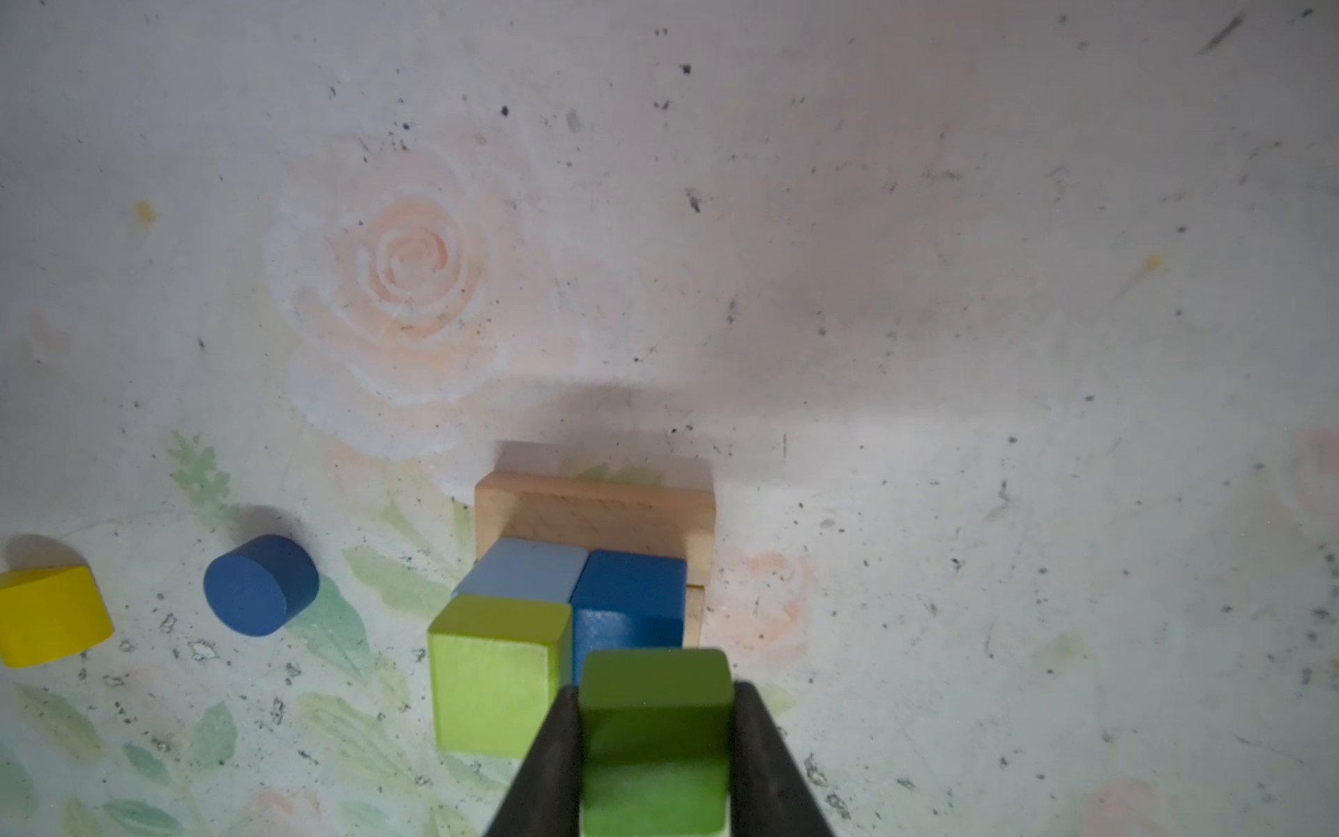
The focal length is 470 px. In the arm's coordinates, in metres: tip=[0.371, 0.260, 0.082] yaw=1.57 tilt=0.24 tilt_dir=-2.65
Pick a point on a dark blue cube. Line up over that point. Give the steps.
Dark blue cube: at (630, 591)
Going straight down, the gripper lands at: (650, 713)
Offset right in the image ≈ -0.010 m
Offset up in the image ≈ 0.005 m
Image right, in the arm's axes = (cos(yaw), sin(yaw)) = (cos(1.57), sin(1.57)) = (0.001, 1.000)
Image up, in the arm's axes = (-sin(yaw), cos(yaw)) = (-1.000, 0.001)
Move = offset right × image right + offset up × image up = -0.010 × (0.001, 1.000) + 0.005 × (-1.000, 0.001) = (-0.005, -0.010) m
Goal = tip + move = (0.371, 0.260) + (-0.005, -0.010) = (0.366, 0.250) m
Distance to move = √((-0.005)² + (-0.010)²) = 0.011 m
Lined up before moving (within 0.02 m)? 0.011 < 0.02, so yes
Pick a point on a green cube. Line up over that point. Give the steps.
Green cube: at (499, 643)
Going straight down, the gripper lands at: (650, 713)
Offset right in the image ≈ -0.035 m
Offset up in the image ≈ 0.007 m
Image right, in the arm's axes = (cos(yaw), sin(yaw)) = (cos(1.57), sin(1.57)) = (0.001, 1.000)
Image up, in the arm's axes = (-sin(yaw), cos(yaw)) = (-1.000, 0.001)
Move = offset right × image right + offset up × image up = -0.035 × (0.001, 1.000) + 0.007 × (-1.000, 0.001) = (-0.007, -0.035) m
Goal = tip + move = (0.371, 0.260) + (-0.007, -0.035) = (0.364, 0.225) m
Distance to move = √((-0.007)² + (-0.035)²) = 0.036 m
Lined up before moving (within 0.02 m)? 0.036 ≥ 0.02, so no
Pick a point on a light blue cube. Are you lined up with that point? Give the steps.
Light blue cube: at (532, 570)
Going straight down, the gripper lands at: (650, 713)
Offset right in the image ≈ -0.038 m
Offset up in the image ≈ 0.007 m
Image right, in the arm's axes = (cos(yaw), sin(yaw)) = (cos(1.57), sin(1.57)) = (0.001, 1.000)
Image up, in the arm's axes = (-sin(yaw), cos(yaw)) = (-1.000, 0.001)
Move = offset right × image right + offset up × image up = -0.038 × (0.001, 1.000) + 0.007 × (-1.000, 0.001) = (-0.007, -0.038) m
Goal = tip + move = (0.371, 0.260) + (-0.007, -0.038) = (0.364, 0.222) m
Distance to move = √((-0.007)² + (-0.038)²) = 0.039 m
Lined up (within 0.02 m)? 0.039 ≥ 0.02, so no
